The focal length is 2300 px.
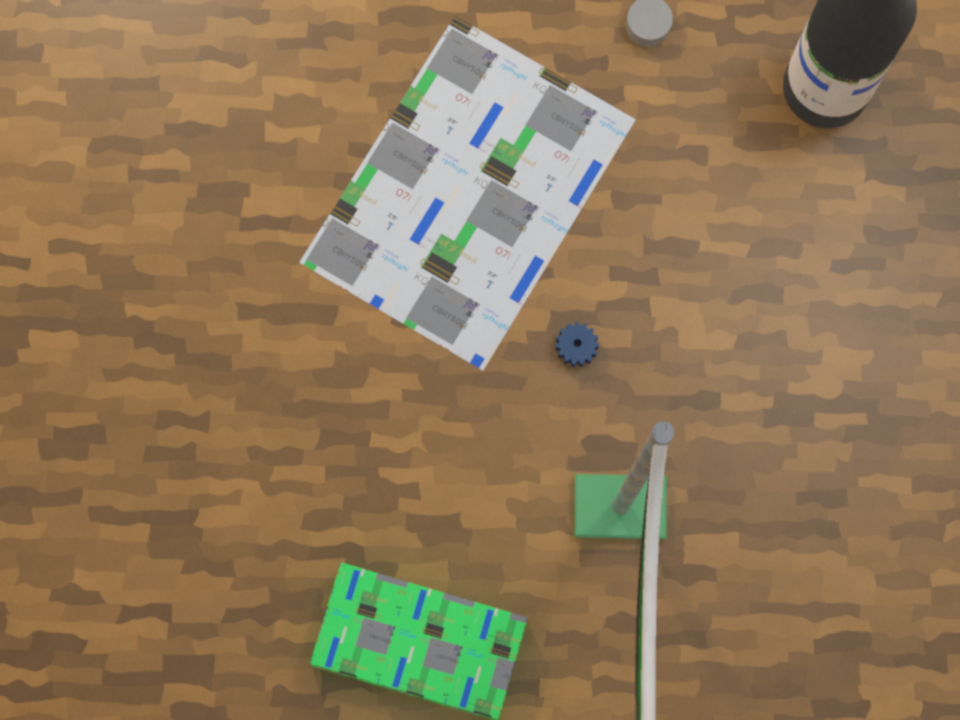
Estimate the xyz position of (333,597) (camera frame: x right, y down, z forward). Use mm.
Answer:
(-137, 223, 2155)

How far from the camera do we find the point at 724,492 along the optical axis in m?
2.22

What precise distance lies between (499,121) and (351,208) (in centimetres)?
17.2

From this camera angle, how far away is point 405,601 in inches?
84.85

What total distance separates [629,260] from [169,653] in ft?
1.92

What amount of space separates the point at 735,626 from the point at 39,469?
2.248 feet

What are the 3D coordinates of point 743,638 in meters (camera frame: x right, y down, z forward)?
(0.251, 0.266, 2.192)

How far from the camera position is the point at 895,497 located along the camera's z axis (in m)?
2.22

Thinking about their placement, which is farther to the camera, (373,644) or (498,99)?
(498,99)

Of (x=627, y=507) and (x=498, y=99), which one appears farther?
(x=498, y=99)

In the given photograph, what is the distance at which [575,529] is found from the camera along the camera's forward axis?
219.6 centimetres

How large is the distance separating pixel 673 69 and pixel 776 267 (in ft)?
0.74

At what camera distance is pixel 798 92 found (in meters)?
2.24

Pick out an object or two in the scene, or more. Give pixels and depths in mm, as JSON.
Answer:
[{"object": "gear", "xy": [578, 337], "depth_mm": 2228}, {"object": "box", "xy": [418, 641], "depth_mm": 2148}]

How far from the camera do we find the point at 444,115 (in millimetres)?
2288

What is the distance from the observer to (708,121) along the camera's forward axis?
229.1cm

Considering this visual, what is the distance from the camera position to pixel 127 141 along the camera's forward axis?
2.28 meters
